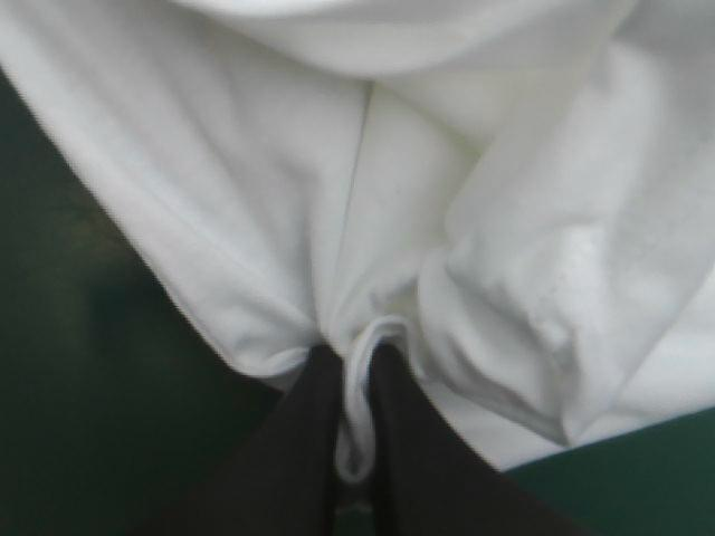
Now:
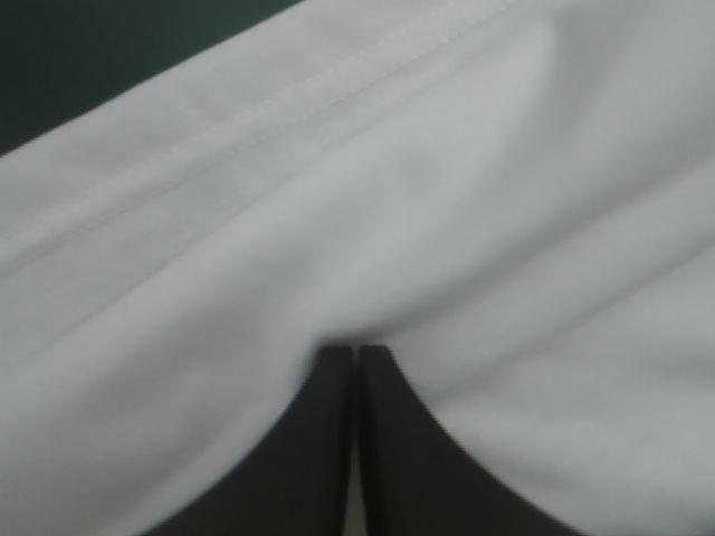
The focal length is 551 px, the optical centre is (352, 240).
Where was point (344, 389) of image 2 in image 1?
on the gripper
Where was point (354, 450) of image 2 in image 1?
on the gripper
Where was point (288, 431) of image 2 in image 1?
on the gripper
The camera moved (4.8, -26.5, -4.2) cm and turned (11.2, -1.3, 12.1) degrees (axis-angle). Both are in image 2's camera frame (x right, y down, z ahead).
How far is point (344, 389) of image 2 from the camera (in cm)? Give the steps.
In image 1: it moves with the camera, so can't triangulate
Estimated depth ≈ 9.7 cm
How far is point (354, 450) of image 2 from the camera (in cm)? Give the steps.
In image 1: it moves with the camera, so can't triangulate
Estimated depth ≈ 11.6 cm
